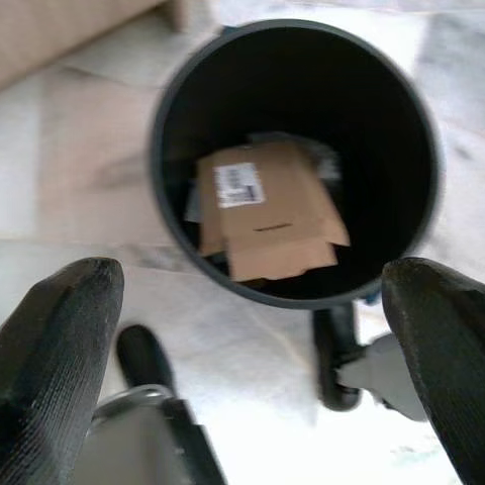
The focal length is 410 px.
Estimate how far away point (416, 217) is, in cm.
41.9
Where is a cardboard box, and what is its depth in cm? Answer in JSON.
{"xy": [268, 211], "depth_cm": 47.1}
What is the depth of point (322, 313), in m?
0.63
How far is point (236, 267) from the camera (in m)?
0.42
